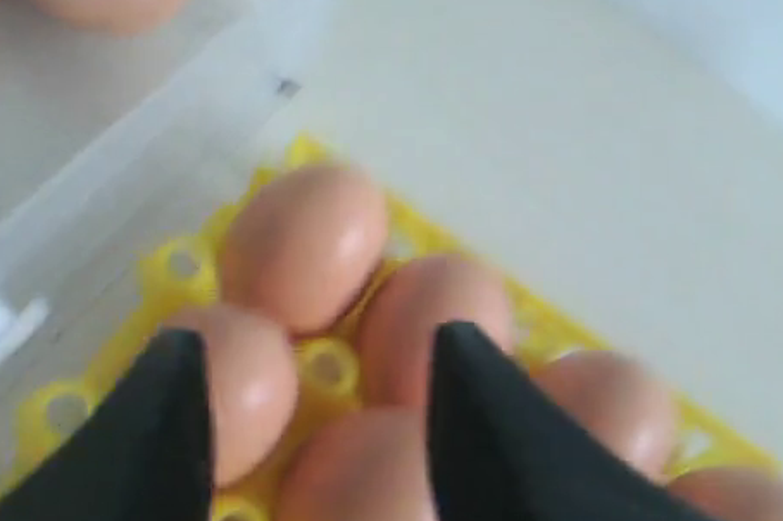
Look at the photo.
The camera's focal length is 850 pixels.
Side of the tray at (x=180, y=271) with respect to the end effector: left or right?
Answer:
Left
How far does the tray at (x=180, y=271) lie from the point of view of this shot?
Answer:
231 mm
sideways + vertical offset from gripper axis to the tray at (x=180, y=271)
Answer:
35 mm to the left / 38 mm down
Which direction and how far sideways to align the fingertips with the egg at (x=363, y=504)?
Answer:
12 mm to the right
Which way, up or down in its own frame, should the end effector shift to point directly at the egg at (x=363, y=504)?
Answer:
Down
